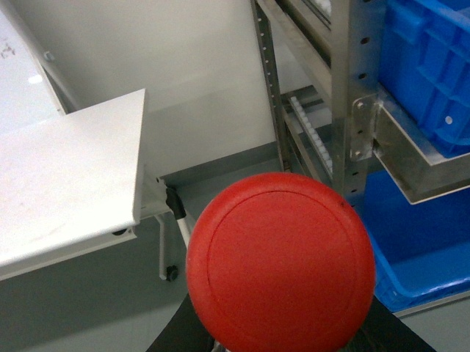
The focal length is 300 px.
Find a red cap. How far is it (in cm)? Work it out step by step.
Location: (281, 270)
Opposite edges: (186, 262), (373, 262)
Size in the image = 373 - 186 = 187 px
Real size ~ 3.9 cm
Distance from the camera = focal length * real size / size in the image = 300 * 3.9 / 187 = 6.3 cm
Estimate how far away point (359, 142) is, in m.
0.497
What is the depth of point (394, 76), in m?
0.439
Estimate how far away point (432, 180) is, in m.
0.399
